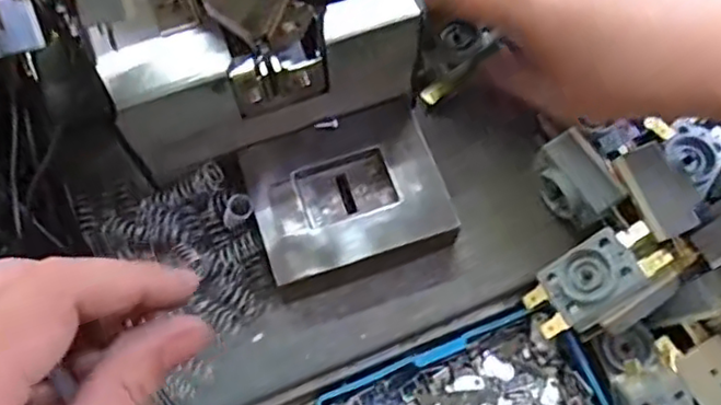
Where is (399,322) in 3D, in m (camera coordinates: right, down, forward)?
(0.017, 0.052, 0.305)

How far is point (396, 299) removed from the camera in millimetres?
307

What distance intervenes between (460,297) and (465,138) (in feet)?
0.259

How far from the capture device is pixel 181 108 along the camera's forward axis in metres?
0.263

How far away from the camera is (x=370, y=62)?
0.946 ft

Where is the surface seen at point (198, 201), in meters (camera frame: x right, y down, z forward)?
(-0.073, 0.000, 0.313)

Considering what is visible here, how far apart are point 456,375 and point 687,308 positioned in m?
0.104

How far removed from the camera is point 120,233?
1.020 ft

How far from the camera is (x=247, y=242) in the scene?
1.005 ft

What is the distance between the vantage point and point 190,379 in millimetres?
288

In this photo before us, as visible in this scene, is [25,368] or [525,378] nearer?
[25,368]

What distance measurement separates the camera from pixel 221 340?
29.5 cm

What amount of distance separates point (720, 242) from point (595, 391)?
0.090 metres

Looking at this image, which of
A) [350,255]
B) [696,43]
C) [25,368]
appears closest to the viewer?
[25,368]

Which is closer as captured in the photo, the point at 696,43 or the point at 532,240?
the point at 696,43

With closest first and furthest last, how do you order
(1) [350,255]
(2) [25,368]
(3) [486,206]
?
(2) [25,368], (1) [350,255], (3) [486,206]

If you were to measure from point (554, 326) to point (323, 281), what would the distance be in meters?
0.100

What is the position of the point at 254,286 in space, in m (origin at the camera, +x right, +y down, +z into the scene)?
(-0.046, 0.036, 0.303)

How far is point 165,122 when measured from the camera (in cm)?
26.7

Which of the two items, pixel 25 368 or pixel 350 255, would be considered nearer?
pixel 25 368

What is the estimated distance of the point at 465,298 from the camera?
310 millimetres

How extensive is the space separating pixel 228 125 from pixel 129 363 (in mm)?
122

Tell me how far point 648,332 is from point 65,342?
0.821ft
